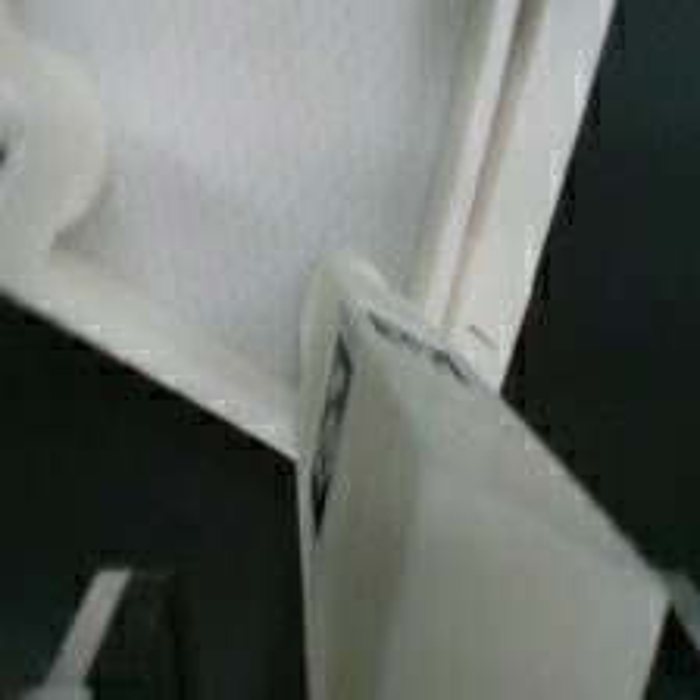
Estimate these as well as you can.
Question: Estimate depth: the point at <460, 157>.
[A] 27.3cm
[B] 47.0cm
[C] 80.9cm
[D] 15.9cm
Answer: [D]

Question: depth check: the point at <635, 501> vs the point at <289, 60>, which is farther
[A] the point at <635, 501>
[B] the point at <289, 60>
Answer: [A]

Question: How far off is the point at <226, 451> from whoever took this picture?
[A] 30.5cm
[B] 18.6cm
Answer: [B]

Question: In this picture, how far from the camera is the point at <679, 317>?
[A] 95.0cm
[B] 57.0cm
[C] 34.2cm
[D] 20.5cm
Answer: [D]

Question: depth from camera for the point at <276, 301>
[A] 17.9cm
[B] 36.9cm
Answer: [A]

Question: I'm checking: the point at <592, 420> further than 10cm from the camera?
[A] Yes
[B] No
Answer: [A]

Question: Straight-line distance, the point at <226, 451> to the point at <635, 501>?
[A] 9.4cm
[B] 31.5cm
[C] 17.2cm
[D] 57.4cm
Answer: [C]

